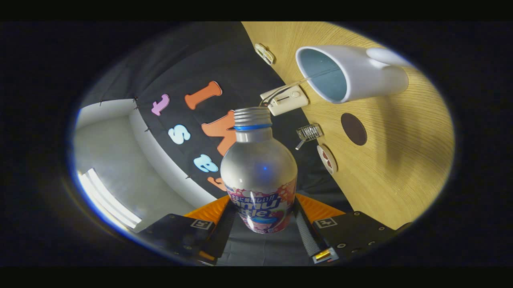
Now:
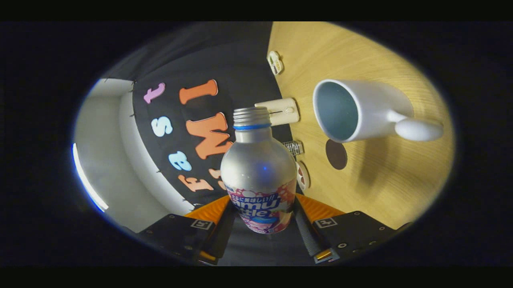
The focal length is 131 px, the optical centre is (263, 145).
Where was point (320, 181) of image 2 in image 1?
[346, 161]
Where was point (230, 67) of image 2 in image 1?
[225, 66]
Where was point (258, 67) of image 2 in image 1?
[252, 61]
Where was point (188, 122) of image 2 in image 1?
[203, 125]
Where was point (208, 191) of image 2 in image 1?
hidden
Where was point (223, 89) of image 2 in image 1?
[226, 87]
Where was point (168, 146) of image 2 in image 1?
[191, 151]
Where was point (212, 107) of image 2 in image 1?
[222, 106]
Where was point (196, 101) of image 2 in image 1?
[204, 104]
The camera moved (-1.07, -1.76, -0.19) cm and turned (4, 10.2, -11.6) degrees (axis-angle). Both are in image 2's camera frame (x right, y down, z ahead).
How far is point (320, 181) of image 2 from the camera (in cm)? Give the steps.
Same point in image 1: (346, 161)
Lens distortion: too large to triangulate
Estimated depth: about 38.6 cm
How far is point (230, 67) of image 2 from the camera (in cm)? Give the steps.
Same point in image 1: (225, 66)
Lens distortion: too large to triangulate
Estimated depth: about 57.9 cm
